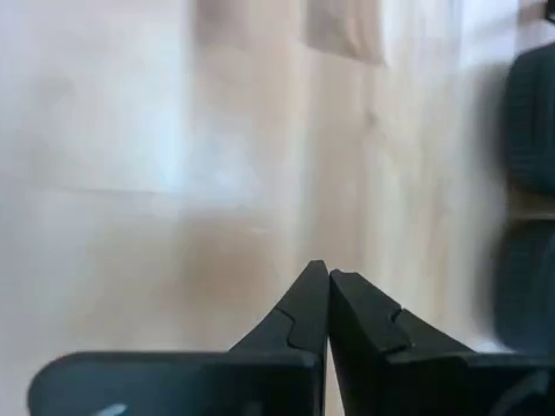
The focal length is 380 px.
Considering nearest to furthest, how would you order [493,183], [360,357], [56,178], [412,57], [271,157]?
[360,357]
[56,178]
[271,157]
[412,57]
[493,183]

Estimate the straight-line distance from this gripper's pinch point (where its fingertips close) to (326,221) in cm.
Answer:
4.9

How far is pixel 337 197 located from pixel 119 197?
8.3 cm

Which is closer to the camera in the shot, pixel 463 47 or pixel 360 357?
pixel 360 357

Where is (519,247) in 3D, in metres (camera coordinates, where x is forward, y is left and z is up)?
(0.190, -0.126, -0.021)

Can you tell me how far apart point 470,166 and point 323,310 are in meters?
0.155

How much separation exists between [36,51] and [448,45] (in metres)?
0.173

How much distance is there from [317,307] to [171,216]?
7.2 cm

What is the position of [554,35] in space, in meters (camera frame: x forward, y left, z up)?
(0.220, -0.167, 0.104)

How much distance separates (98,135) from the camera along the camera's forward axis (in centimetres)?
11.8

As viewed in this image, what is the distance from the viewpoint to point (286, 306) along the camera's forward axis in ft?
0.247

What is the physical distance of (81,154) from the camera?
0.116 m

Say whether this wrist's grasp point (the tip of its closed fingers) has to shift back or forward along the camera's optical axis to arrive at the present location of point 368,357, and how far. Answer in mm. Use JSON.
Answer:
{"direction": "back", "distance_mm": 43}

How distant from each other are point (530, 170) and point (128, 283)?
186 mm

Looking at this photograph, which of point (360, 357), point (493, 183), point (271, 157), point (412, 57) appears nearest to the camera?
point (360, 357)

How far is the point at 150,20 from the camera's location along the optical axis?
123 millimetres

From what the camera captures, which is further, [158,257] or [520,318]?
[520,318]

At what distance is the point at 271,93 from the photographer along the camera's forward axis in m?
0.143

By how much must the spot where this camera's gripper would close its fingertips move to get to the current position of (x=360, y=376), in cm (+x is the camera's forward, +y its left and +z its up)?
(-3.8, -0.2, -1.3)

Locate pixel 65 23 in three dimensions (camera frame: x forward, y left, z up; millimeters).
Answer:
(113, 63, 55)

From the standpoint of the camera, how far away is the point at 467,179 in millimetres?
192

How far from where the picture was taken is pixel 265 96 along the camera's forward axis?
0.142 m

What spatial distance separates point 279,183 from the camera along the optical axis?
14.6 cm

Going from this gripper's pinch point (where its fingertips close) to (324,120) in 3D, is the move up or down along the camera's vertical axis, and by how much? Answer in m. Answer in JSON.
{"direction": "up", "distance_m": 0.055}

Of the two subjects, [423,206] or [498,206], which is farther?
[498,206]

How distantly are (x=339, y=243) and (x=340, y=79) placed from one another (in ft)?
0.225

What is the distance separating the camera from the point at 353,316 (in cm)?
7.4
